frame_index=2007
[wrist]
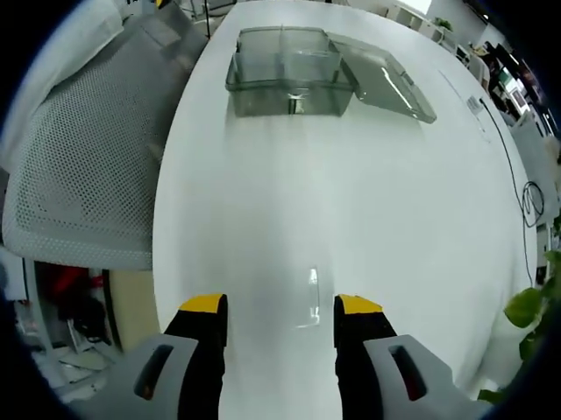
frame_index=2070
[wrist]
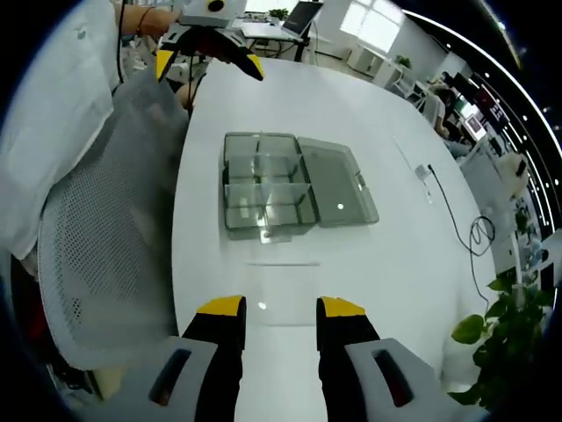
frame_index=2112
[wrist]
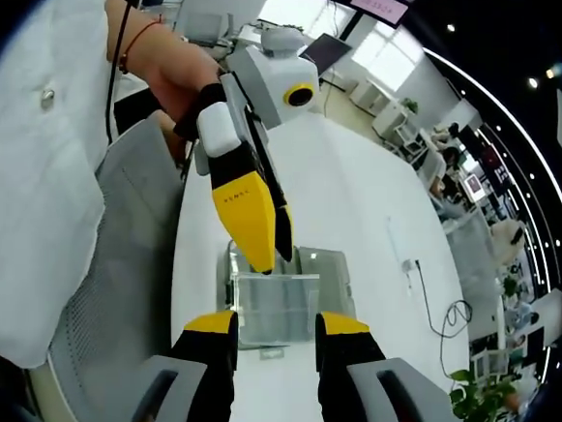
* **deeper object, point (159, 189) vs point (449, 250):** point (449, 250)
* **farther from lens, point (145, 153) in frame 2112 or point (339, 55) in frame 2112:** point (339, 55) in frame 2112
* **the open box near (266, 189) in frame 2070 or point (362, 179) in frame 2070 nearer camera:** open box near (266, 189) in frame 2070
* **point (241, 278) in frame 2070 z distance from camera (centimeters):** 22.6
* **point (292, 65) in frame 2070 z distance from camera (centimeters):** 60.0
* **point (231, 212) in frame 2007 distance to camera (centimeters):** 14.6
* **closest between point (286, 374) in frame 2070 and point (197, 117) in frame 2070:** point (286, 374) in frame 2070
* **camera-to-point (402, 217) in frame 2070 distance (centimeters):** 33.8
